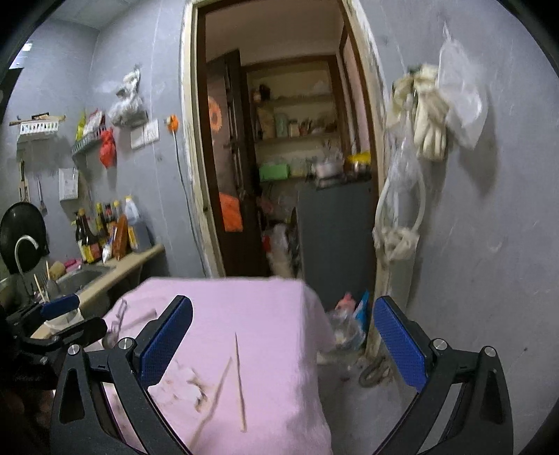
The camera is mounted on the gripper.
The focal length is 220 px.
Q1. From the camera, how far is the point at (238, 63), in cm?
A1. 124.2

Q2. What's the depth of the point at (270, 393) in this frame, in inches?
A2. 9.1

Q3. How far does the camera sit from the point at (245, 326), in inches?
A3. 14.7

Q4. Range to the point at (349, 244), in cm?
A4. 114.0

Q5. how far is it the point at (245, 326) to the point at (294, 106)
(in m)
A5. 2.004

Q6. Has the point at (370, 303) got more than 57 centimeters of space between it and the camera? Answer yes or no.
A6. Yes.

